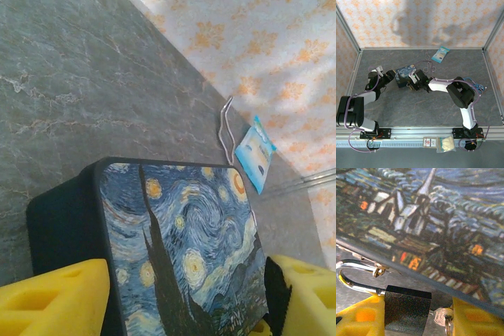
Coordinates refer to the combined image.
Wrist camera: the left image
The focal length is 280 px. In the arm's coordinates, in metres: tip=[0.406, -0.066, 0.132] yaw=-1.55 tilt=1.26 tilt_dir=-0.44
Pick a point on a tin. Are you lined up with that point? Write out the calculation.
Tin: at (181, 238)
Going straight down, the gripper lands at: (19, 298)
Gap right in the picture ≈ 0.050 m
Gap up in the picture ≈ 0.033 m
Picture right, in the arm's axes = (cos(yaw), sin(yaw)) = (cos(-1.55), sin(-1.55)) = (0.021, -1.000)
Picture up, in the arm's axes = (-sin(yaw), cos(yaw)) = (1.000, 0.021)
Move = gap right × picture right + gap up × picture up = 0.050 × (0.021, -1.000) + 0.033 × (1.000, 0.021) = (0.034, -0.049) m
Target = tip + move = (0.406, -0.066) + (0.034, -0.049) = (0.440, -0.115) m
Distance to move = √(0.034² + (-0.049)²) = 0.060 m
Lined up (within 0.02 m)? 0.060 ≥ 0.02, so no
